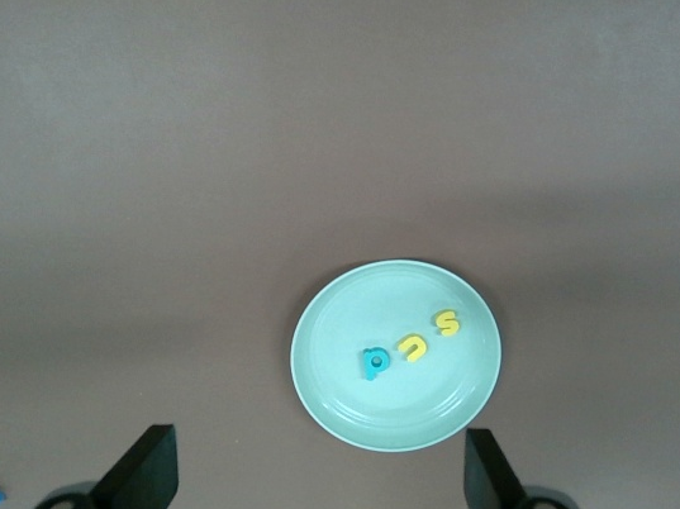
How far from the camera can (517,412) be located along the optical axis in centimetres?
49.8

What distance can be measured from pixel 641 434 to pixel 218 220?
487 millimetres

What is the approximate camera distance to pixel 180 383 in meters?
0.49

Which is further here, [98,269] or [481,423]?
[481,423]

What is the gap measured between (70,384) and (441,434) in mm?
375

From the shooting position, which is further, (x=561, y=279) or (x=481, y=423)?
(x=481, y=423)

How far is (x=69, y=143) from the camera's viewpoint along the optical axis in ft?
1.43

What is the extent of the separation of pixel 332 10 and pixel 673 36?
0.29 meters

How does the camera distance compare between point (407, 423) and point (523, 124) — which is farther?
point (407, 423)

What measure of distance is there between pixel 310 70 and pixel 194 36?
10.0 cm

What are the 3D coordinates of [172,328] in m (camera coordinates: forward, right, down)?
(0.479, -0.162, 0.072)

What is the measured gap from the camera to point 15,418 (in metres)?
0.51

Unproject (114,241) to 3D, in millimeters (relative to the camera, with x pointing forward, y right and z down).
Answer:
(458, -208, -12)

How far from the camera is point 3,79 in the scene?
1.389 ft

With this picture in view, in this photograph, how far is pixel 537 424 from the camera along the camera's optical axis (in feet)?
1.64

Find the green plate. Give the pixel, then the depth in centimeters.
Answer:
(331, 386), 48.4 centimeters

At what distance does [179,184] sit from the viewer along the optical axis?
44.4 cm

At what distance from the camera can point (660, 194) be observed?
0.44 m
